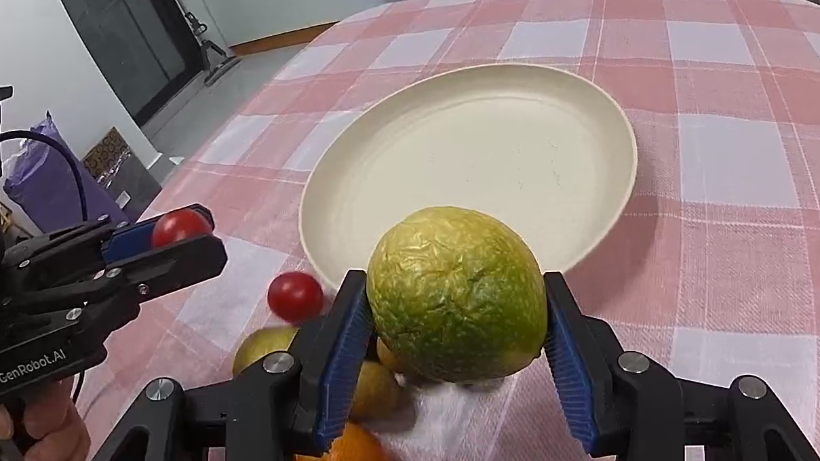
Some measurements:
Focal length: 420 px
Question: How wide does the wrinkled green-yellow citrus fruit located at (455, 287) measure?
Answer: About 4.4 centimetres

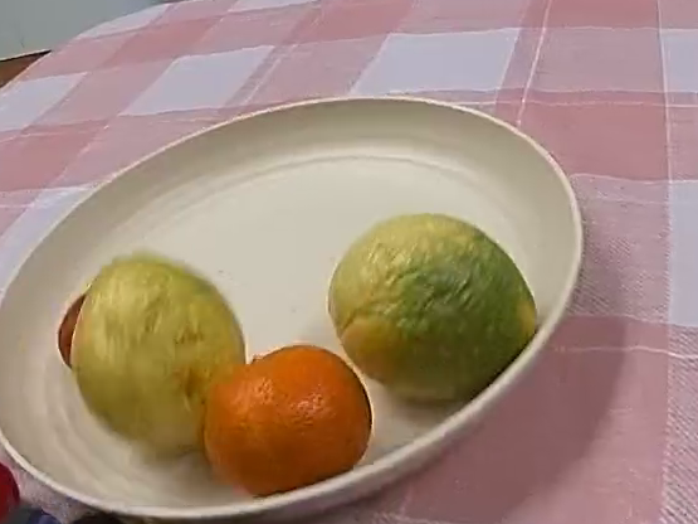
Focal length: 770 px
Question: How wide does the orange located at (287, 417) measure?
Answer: About 4.0 centimetres

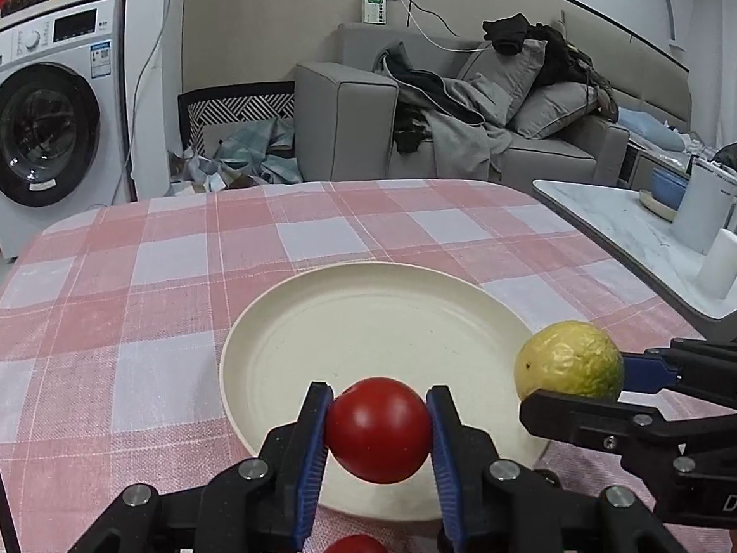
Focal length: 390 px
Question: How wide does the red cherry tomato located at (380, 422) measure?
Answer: About 3.0 centimetres

